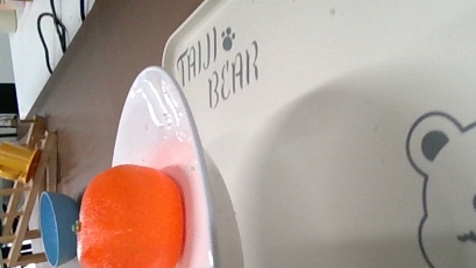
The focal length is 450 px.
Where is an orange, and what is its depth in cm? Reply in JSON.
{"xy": [130, 226], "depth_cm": 22.8}
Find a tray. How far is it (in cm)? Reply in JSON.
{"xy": [400, 60], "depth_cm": 24.5}
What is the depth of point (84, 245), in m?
0.231
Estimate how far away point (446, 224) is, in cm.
23.2
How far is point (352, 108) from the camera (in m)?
0.275
